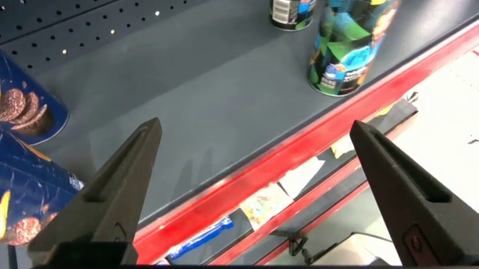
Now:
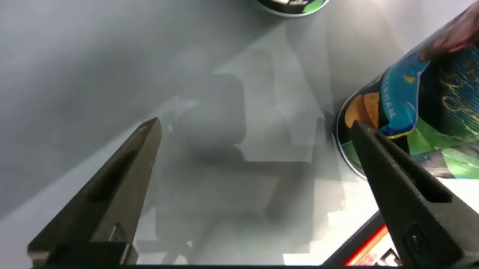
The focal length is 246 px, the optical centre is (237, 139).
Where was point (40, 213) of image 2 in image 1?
[166, 97]
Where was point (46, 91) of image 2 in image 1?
[172, 54]
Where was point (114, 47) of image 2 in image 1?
[205, 39]
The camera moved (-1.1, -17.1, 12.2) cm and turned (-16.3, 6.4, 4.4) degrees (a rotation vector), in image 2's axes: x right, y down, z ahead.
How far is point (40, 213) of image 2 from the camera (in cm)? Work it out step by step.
In image 1: (166, 97)
Lens distortion: small
With the camera's turn undone = (166, 97) rotated by (16.3, -6.4, -4.4) degrees = (120, 23)
Parallax in y = 23 - 213 = -190 px
Pixels from centre = 23 - 139 = -116 px
Depth = (focal length * move down - pixels from centre * move ahead) / parallax = (246 * (-17.1) - (-116) * 12.2) / (-190) = (-4206.6 - (-1415.2)) / (-190) = -2791.4 / (-190) = 14.7 cm
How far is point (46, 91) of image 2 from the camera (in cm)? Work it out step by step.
In image 1: (172, 54)
Lens distortion: small
With the camera's turn undone = (172, 54) rotated by (16.3, -6.4, -4.4) degrees = (117, -34)
Parallax in y = -34 - 91 = -125 px
Pixels from centre = -34 - 139 = -173 px
Depth = (focal length * move down - pixels from centre * move ahead) / parallax = (246 * (-17.1) - (-173) * 12.2) / (-125) = (-4206.6 - (-2110.6)) / (-125) = -2096 / (-125) = 16.8 cm
